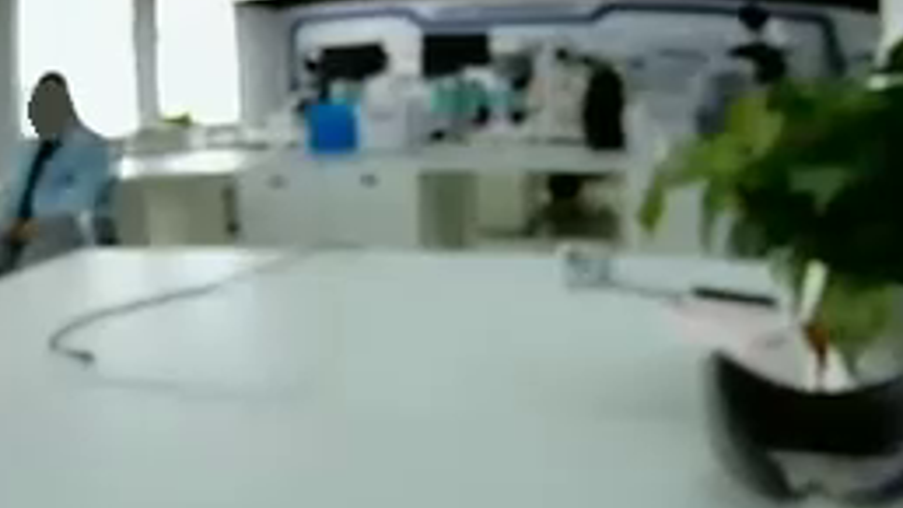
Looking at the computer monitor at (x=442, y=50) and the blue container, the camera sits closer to the blue container.
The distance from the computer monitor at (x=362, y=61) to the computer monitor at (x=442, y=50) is 58.3 centimeters.
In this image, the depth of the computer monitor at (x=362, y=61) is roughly 497.8 centimeters.
